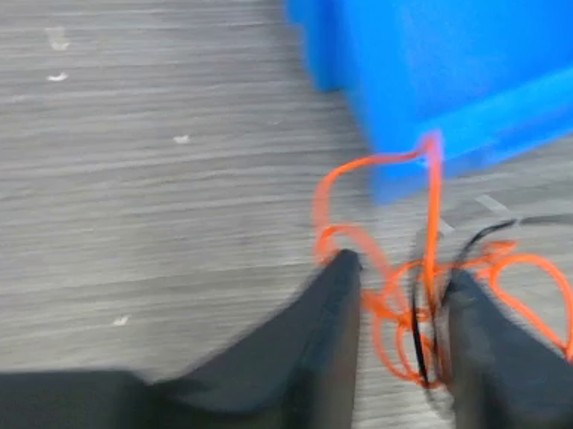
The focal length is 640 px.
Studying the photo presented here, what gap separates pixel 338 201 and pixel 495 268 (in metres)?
0.07

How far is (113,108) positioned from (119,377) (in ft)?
0.80

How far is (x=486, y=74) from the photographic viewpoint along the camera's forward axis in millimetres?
264

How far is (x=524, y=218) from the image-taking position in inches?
9.82

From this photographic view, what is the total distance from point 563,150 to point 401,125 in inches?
4.24

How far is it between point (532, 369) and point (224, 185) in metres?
0.19

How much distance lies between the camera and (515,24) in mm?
270

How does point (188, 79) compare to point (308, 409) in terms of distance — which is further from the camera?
point (188, 79)

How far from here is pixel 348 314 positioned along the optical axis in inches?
4.85

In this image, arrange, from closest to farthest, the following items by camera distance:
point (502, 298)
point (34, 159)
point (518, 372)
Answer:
point (518, 372), point (502, 298), point (34, 159)

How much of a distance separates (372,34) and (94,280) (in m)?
0.14

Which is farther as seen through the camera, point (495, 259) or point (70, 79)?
point (70, 79)

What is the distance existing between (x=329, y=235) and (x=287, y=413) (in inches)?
7.35

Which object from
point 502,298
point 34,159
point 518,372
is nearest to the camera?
point 518,372

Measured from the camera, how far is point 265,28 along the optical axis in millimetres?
278

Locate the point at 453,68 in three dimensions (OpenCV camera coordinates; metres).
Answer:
(0.072, -0.063, 0.266)

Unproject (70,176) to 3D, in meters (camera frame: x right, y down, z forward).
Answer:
(-0.080, -0.015, 0.264)

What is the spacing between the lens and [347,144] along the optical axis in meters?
0.26

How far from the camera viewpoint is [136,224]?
0.846 ft

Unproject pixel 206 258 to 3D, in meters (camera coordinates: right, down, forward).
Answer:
(-0.029, 0.016, 0.253)

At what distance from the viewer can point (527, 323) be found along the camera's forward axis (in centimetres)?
23.9

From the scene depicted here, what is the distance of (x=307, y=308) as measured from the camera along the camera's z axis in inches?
4.35

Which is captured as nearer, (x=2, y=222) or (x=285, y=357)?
(x=285, y=357)
